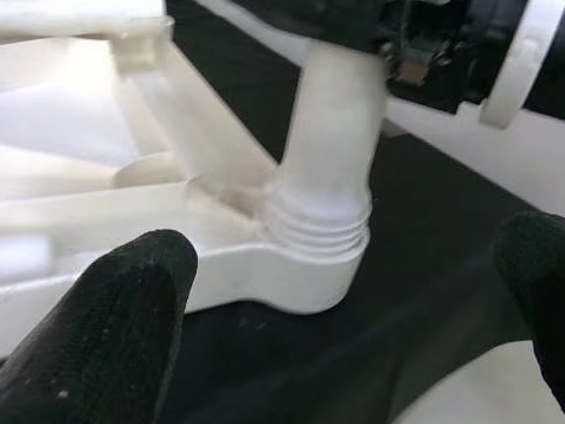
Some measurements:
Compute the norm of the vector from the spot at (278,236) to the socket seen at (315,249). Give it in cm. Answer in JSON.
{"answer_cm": 2.1}
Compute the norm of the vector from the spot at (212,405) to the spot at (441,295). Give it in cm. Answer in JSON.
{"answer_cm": 15.9}
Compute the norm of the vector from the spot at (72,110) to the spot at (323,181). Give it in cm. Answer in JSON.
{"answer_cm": 23.1}
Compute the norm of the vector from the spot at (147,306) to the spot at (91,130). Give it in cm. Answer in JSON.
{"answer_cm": 30.1}
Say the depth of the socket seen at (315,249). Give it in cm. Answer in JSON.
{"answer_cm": 24.9}
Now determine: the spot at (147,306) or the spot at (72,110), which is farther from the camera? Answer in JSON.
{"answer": "spot at (72,110)"}
